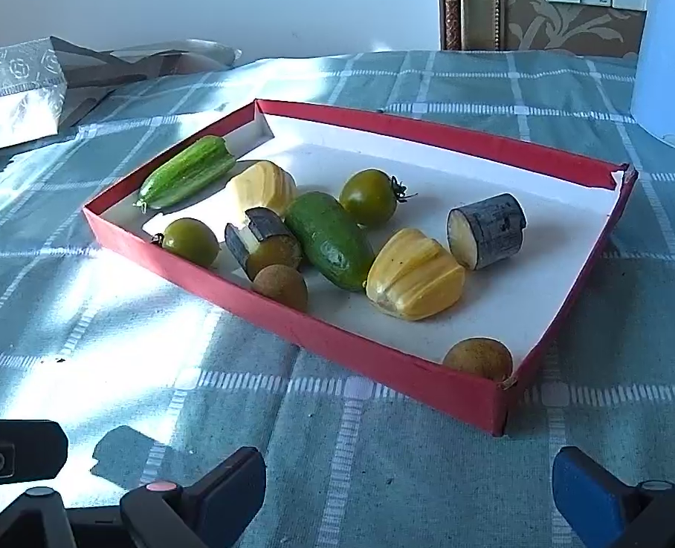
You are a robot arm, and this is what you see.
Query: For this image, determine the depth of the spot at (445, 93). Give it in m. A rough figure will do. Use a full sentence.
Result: The range from the camera to the spot at (445, 93) is 0.51 meters.
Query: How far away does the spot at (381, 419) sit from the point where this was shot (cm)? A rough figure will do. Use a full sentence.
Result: The camera is separated from the spot at (381, 419) by 24 centimeters.
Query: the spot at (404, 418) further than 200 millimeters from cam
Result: Yes
